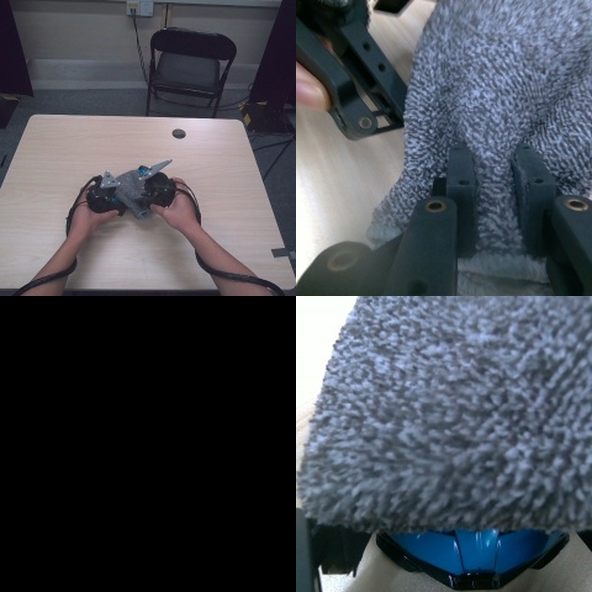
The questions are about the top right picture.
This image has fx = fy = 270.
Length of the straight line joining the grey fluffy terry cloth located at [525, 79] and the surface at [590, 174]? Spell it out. four centimetres
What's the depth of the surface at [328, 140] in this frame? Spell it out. eighteen centimetres
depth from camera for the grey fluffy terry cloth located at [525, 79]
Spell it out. ten centimetres
